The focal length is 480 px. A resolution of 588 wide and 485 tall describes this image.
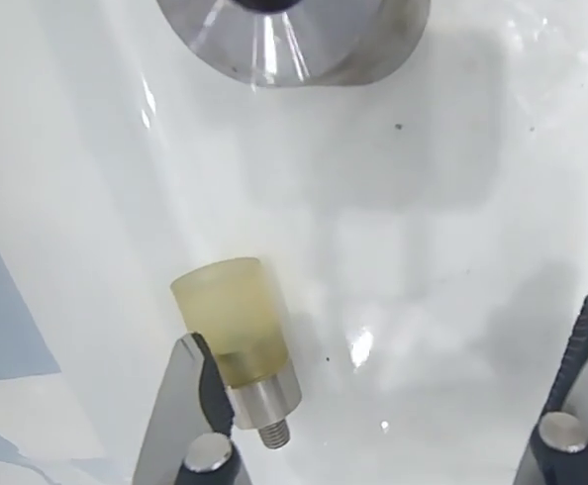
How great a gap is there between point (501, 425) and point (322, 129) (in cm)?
10.5

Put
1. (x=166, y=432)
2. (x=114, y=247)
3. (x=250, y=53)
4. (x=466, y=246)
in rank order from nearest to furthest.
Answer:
(x=250, y=53) < (x=166, y=432) < (x=466, y=246) < (x=114, y=247)

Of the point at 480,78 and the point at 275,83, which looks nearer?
the point at 275,83

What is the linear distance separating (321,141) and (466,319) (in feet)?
0.21

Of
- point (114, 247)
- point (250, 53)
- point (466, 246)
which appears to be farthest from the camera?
point (114, 247)

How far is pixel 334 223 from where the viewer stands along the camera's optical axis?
13.6 centimetres

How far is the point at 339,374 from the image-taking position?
152mm

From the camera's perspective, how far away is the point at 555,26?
4.03 inches

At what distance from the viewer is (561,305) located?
120 mm

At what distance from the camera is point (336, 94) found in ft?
0.41

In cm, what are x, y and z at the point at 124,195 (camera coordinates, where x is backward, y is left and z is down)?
(-15.5, 4.9, -1.3)

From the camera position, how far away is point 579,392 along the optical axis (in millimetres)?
79

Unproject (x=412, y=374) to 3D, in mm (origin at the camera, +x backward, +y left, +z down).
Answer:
(-143, -35, 41)

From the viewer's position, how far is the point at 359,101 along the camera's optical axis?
12.4 cm

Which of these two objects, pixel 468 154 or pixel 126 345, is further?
pixel 126 345

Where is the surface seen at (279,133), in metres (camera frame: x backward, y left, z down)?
(-0.133, 0.004, -0.028)

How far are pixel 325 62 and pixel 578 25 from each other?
0.222ft

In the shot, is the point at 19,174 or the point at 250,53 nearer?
the point at 250,53

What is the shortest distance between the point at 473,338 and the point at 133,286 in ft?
0.36

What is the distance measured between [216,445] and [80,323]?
106mm

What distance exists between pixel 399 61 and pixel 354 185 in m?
0.03

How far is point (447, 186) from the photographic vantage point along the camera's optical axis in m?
0.12

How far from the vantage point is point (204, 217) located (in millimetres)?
149
